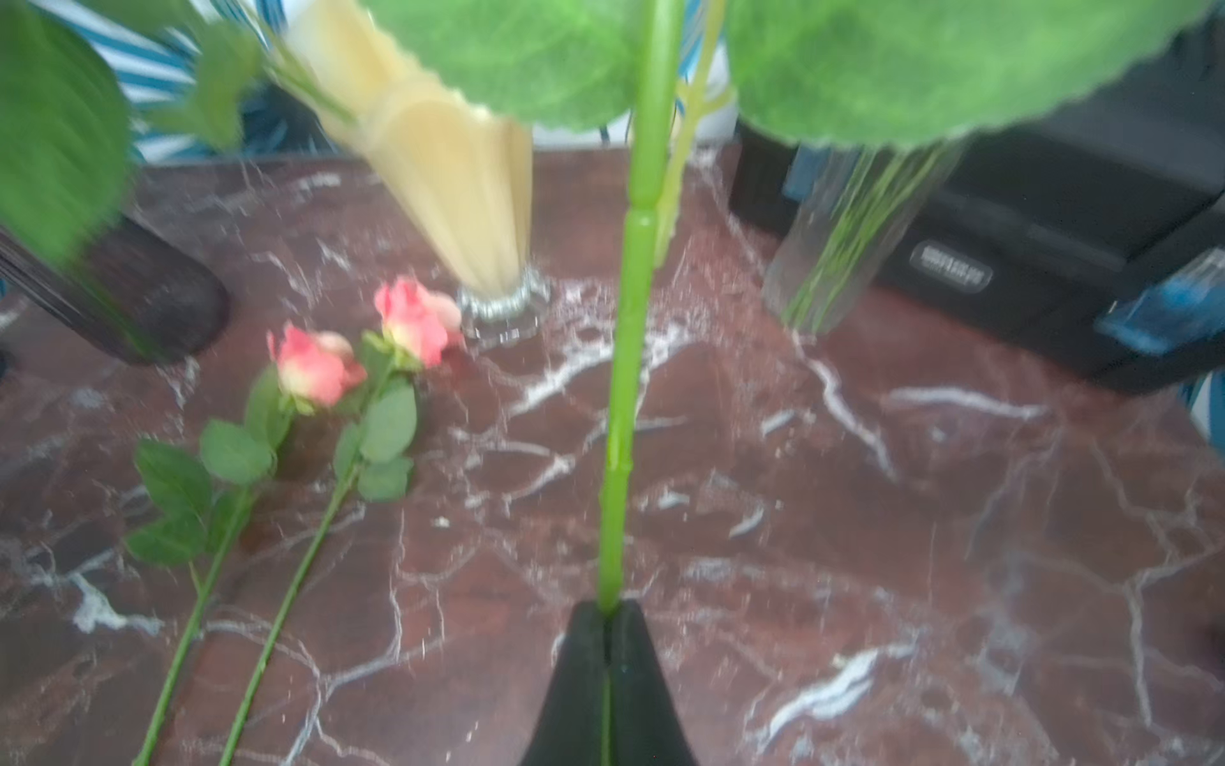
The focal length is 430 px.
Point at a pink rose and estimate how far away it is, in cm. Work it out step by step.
Position in the image: (316, 368)
Edge pixels: (307, 400), (321, 332)
Apparent size = sqrt((321 - 307)**2 + (400 - 332)**2) = 69 px
Real size ~ 5.3 cm
Distance = focal length * real size / apparent size = 430 * 5.3 / 69 = 33.0 cm
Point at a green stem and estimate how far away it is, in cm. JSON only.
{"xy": [249, 498], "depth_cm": 33.4}
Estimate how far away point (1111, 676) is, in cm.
29.3
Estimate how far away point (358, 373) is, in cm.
36.7
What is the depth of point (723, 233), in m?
0.47
